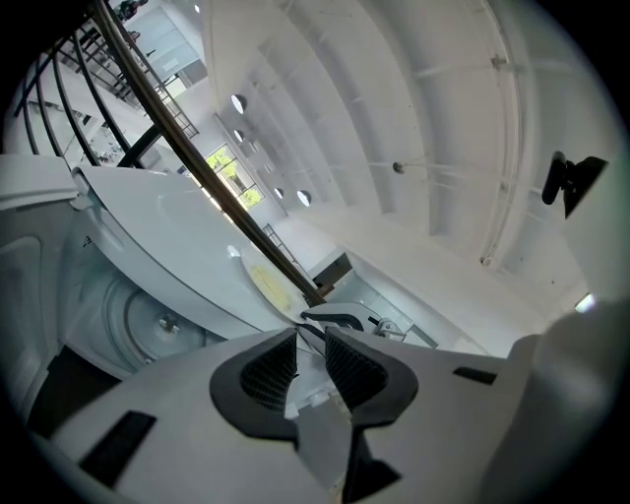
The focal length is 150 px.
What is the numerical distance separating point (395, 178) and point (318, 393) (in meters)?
3.561

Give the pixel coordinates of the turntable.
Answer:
(148,319)

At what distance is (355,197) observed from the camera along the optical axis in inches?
167.06

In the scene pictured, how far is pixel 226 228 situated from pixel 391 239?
3744 millimetres

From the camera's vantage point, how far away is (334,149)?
11.495 ft

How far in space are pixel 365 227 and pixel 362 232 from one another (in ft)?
0.618

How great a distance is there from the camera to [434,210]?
240.2cm

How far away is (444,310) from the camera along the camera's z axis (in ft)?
6.484

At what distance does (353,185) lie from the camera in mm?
3953

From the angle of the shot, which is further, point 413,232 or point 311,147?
point 311,147

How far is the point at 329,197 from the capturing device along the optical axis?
17.492 feet

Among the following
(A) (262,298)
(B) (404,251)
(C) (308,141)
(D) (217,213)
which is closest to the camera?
(A) (262,298)

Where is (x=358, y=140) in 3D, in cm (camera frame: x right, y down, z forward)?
(97.8, -252.6, 273.3)

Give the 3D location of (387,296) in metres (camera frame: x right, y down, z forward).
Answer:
(2.276, 1.305, 4.290)

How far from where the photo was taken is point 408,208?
115.78 inches

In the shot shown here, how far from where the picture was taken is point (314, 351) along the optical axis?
213mm

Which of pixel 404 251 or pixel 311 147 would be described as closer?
pixel 404 251

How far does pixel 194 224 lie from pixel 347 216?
16.335ft
